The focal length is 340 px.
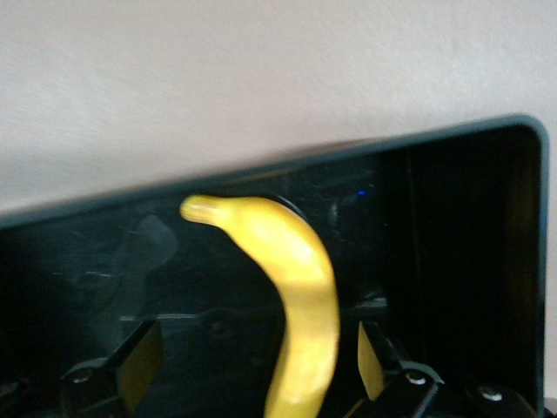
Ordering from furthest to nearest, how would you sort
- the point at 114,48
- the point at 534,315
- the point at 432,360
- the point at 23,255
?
the point at 432,360 → the point at 23,255 → the point at 114,48 → the point at 534,315

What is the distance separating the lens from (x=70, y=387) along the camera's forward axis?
0.329ft

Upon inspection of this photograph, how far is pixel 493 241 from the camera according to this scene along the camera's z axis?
0.171 meters

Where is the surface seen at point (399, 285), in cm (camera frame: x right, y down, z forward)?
(8.3, 5.1, 23.6)

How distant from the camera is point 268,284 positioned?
0.758ft

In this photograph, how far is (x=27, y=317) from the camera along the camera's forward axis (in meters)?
0.226

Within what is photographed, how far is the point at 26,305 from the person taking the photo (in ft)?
0.735

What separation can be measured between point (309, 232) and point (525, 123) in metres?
0.111

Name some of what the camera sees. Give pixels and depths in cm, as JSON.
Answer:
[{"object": "banana", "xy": [301, 304], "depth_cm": 17.8}]

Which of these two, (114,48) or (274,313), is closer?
(114,48)

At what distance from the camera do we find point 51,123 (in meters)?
0.203

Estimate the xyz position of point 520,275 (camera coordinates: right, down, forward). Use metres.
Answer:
(0.115, 0.030, 0.161)

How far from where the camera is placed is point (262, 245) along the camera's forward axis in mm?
172

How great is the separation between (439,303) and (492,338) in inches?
1.60

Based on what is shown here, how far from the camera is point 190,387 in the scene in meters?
0.248

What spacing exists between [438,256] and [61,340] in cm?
26.1

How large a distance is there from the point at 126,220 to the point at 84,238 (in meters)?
0.030
